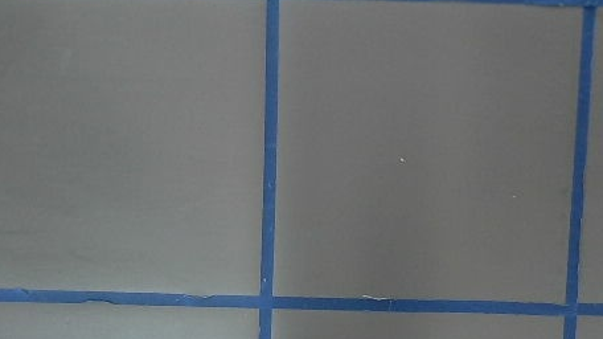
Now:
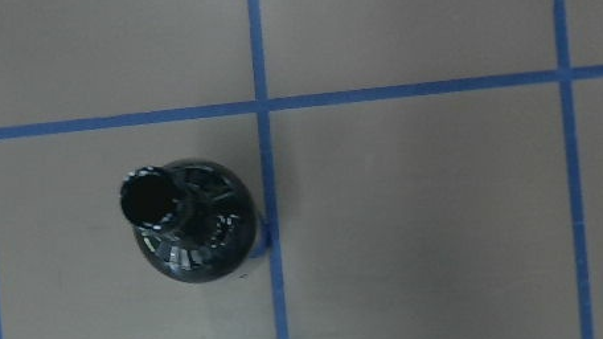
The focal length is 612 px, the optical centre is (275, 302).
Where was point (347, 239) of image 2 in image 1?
[35, 134]
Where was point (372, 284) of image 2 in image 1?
[57, 184]
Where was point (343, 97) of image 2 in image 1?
out of view
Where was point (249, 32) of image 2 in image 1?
out of view
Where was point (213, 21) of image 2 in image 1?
out of view
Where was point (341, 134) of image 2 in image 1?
[40, 24]
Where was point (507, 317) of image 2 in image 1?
[190, 233]
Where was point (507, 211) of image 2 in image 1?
[200, 125]
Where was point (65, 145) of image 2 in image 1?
out of view
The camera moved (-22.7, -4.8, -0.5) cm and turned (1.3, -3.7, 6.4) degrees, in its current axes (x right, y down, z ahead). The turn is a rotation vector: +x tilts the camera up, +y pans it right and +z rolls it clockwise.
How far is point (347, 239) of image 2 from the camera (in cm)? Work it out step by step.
Same point in image 1: (35, 134)
Lens distortion: small
With the camera's turn undone = (35, 134) rotated by (-1.3, 3.7, -6.4) degrees = (65, 177)
Disparity in x = 65 - 347 = -282 px
Pixels from centre = 65 - 275 = -210 px
Depth = (focal length * move right - pixels from centre * move ahead) / disparity = (612 * (-22.7) - (-210) * (-0.5)) / (-282) = (-13892.4 - 105) / (-282) = -13997.4 / (-282) = 49.6 cm
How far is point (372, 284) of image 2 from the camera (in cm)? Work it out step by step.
Same point in image 1: (57, 184)
Lens distortion: small
With the camera's turn undone = (57, 184) rotated by (-1.3, 3.7, -6.4) degrees = (91, 223)
Disparity in x = 91 - 372 = -281 px
Pixels from centre = 91 - 275 = -184 px
Depth = (focal length * move right - pixels from centre * move ahead) / disparity = (612 * (-22.7) - (-184) * (-0.5)) / (-281) = (-13892.4 - 92) / (-281) = -13984.4 / (-281) = 49.8 cm
